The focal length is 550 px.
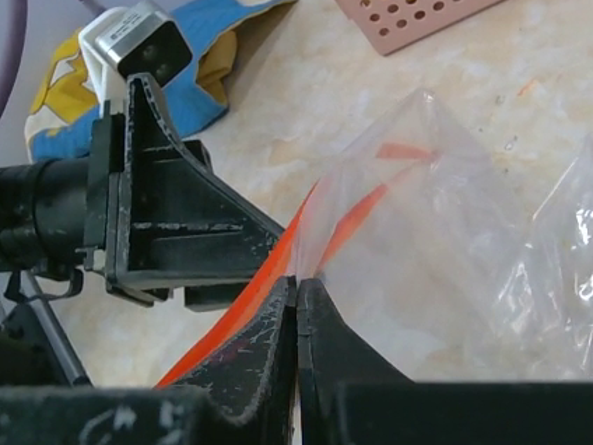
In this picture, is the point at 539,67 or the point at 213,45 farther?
the point at 213,45

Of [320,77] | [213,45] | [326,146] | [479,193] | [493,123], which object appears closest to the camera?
[479,193]

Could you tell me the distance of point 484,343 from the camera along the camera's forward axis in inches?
10.65

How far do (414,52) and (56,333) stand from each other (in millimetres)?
392

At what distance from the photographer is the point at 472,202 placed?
1.000 feet

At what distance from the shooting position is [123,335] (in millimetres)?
449

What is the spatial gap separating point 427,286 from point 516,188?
0.078m

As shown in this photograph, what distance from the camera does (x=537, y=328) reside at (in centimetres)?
26.0

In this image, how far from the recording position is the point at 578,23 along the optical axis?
0.346 metres

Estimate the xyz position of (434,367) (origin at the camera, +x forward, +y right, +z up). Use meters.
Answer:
(0.278, 0.071, -0.074)

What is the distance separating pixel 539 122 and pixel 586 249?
0.305ft

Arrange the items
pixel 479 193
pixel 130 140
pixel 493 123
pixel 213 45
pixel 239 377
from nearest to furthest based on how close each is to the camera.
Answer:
pixel 239 377
pixel 130 140
pixel 479 193
pixel 493 123
pixel 213 45

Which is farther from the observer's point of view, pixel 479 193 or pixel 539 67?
pixel 539 67

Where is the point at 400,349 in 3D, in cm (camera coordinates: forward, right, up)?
(29.4, 5.6, -6.8)

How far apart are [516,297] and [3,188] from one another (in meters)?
0.258

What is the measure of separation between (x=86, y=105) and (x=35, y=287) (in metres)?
0.213

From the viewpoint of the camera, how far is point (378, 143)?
34.9cm

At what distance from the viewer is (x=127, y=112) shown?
0.253 meters

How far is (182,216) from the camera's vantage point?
0.247 m

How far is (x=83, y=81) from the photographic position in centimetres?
64.1

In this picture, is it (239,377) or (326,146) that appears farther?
(326,146)

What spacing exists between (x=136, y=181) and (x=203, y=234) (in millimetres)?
39

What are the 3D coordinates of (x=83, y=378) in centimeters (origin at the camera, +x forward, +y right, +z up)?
(44.7, -17.3, -12.6)
